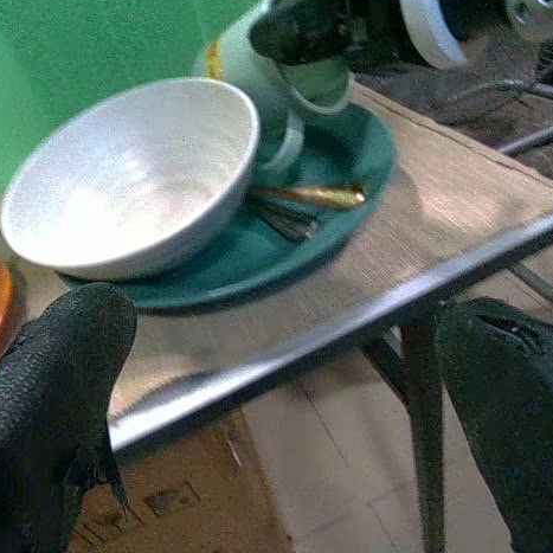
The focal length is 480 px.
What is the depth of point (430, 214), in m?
0.266
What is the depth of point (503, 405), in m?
0.076
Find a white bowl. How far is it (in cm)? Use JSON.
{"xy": [134, 180], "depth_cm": 32.1}
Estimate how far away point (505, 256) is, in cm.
24.1
